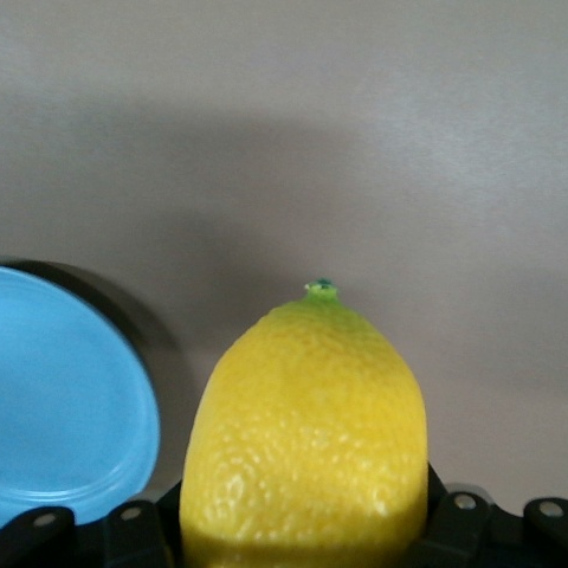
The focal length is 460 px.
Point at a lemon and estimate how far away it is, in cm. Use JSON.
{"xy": [304, 473], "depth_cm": 9.1}
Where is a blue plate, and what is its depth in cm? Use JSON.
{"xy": [63, 414], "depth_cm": 30.1}
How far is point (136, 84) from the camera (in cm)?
25.3
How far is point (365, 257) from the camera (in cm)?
28.1
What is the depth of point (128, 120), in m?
0.259
